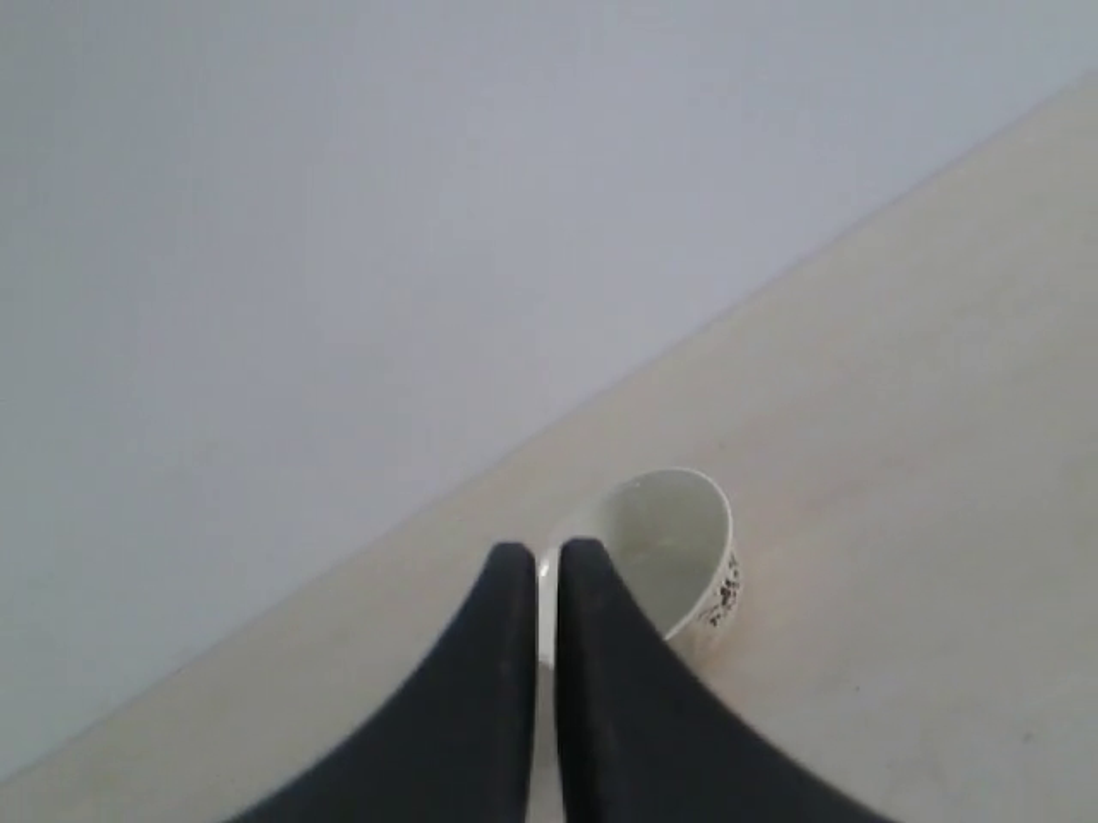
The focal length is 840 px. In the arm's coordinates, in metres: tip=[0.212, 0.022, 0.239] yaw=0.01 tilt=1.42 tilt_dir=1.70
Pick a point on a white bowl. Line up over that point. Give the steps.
White bowl: pixel (678, 546)
Going straight down, the gripper lands: below the image
Gap right in the image ~ -0.083 m
Gap up in the image ~ 0.273 m
Image right, in the arm's axes = (cos(yaw), sin(yaw)) = (cos(0.01), sin(0.01)) = (1.000, 0.010)
Image up, in the arm's axes = (-sin(yaw), cos(yaw)) = (-0.010, 1.000)
Move = gap right * image right + gap up * image up = -0.083 * (1.000, 0.010) + 0.273 * (-0.010, 1.000) = (-0.086, 0.272) m
Goal = tip + move = (0.212, 0.022) + (-0.086, 0.272) = (0.126, 0.294) m
Distance to move = sqrt((-0.086)**2 + 0.272**2) = 0.285 m
Lined up before moving (within 0.02 m)? 0.285 >= 0.02, so no
